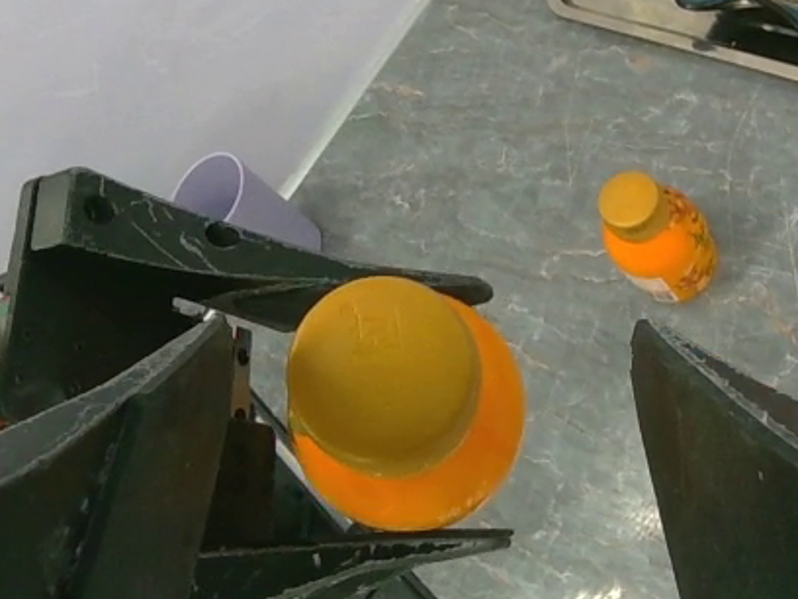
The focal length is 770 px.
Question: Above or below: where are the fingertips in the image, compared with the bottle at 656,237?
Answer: In the image, the fingertips are below the bottle at 656,237.

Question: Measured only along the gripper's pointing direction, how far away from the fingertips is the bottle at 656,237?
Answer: The bottle at 656,237: 22.5 centimeters.

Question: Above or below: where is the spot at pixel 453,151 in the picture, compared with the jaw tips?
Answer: In the picture, the spot at pixel 453,151 is above the jaw tips.

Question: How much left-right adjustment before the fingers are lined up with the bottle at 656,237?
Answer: My estimate is 13.7 centimeters right.

